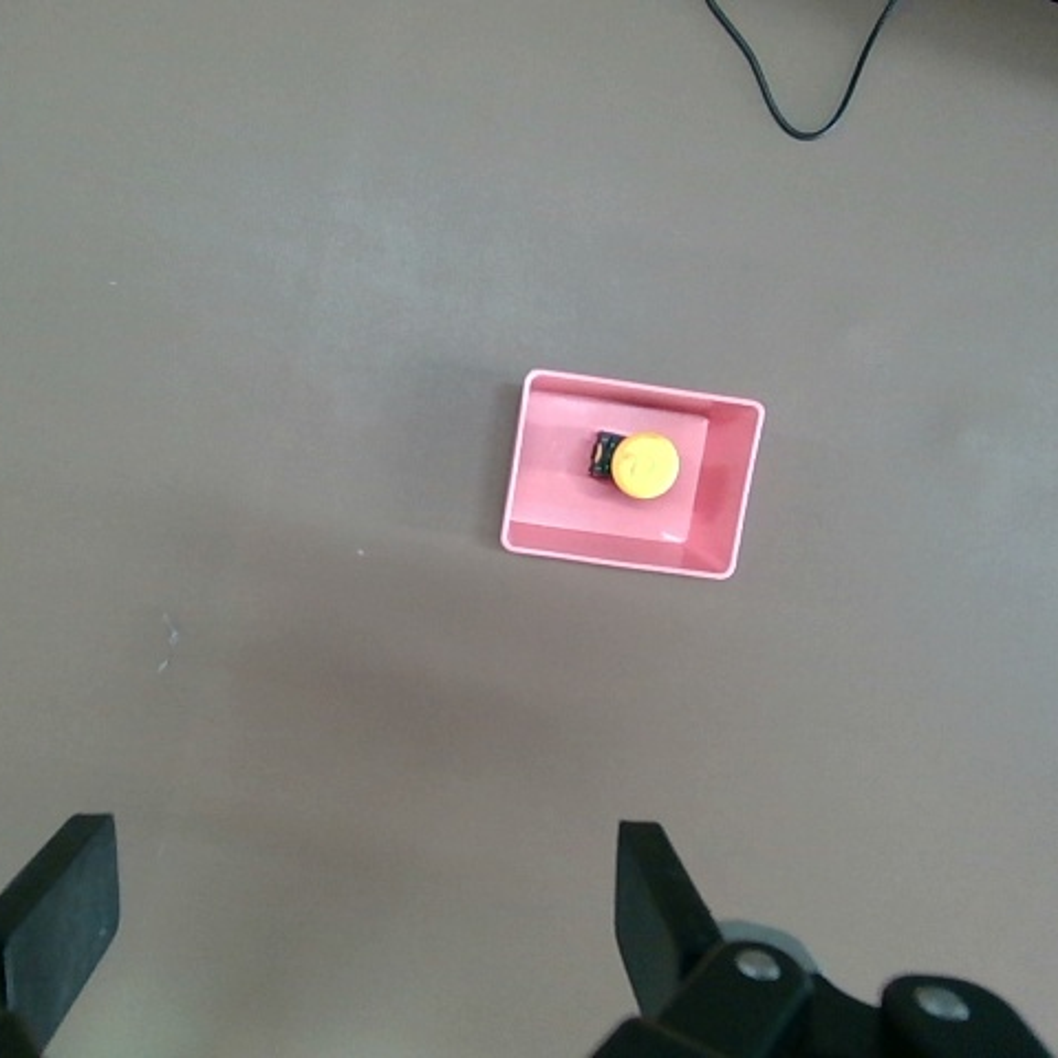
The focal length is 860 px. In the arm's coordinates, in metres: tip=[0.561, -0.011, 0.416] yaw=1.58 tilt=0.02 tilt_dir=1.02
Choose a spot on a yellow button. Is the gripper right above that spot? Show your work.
Yellow button: pixel (642, 461)
Where the gripper would land: (400, 543)
Error right in the picture ≈ 0.142 m
Error up in the picture ≈ 0.057 m
Picture right, in the arm's axes = (cos(yaw), sin(yaw)) = (cos(1.58), sin(1.58)) = (-0.009, 1.000)
Picture up, in the arm's axes = (-sin(yaw), cos(yaw)) = (-1.000, -0.009)
Move = error right * picture right + error up * picture up = 0.142 * (-0.009, 1.000) + 0.057 * (-1.000, -0.009) = (-0.058, 0.141) m
Target = tip + move = (0.561, -0.011) + (-0.058, 0.141) = (0.503, 0.130) m
Length of the move = sqrt((-0.058)^2 + 0.141^2) = 0.152 m
Lined up (within 0.02 m)? 0.152 >= 0.02, so no
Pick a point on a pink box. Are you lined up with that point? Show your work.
Pink box: pixel (574, 516)
Where the gripper would land: (400, 543)
Error right in the picture ≈ 0.117 m
Error up in the picture ≈ 0.016 m
Picture right, in the arm's axes = (cos(yaw), sin(yaw)) = (cos(1.58), sin(1.58)) = (-0.009, 1.000)
Picture up, in the arm's axes = (-sin(yaw), cos(yaw)) = (-1.000, -0.009)
Move = error right * picture right + error up * picture up = 0.117 * (-0.009, 1.000) + 0.016 * (-1.000, -0.009) = (-0.017, 0.117) m
Target = tip + move = (0.561, -0.011) + (-0.017, 0.117) = (0.544, 0.106) m
Length of the move = sqrt((-0.017)^2 + 0.117^2) = 0.118 m
Lined up (within 0.02 m)? 0.118 >= 0.02, so no
